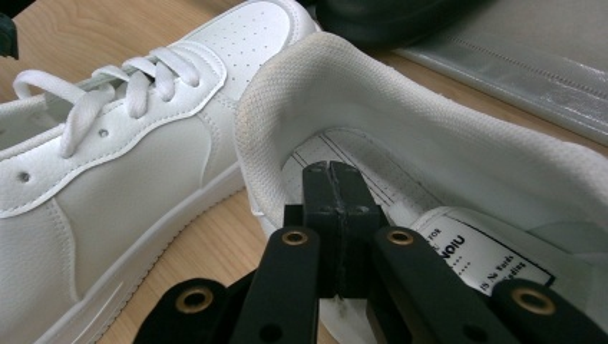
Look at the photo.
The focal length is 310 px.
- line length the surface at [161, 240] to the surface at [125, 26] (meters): 0.248
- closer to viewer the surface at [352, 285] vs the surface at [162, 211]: surface at [352, 285]
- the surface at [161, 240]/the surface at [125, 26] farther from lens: surface at [125, 26]
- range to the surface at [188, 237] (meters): 0.198
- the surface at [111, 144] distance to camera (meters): 0.132
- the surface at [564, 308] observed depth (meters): 0.053
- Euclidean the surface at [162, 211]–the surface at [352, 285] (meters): 0.123
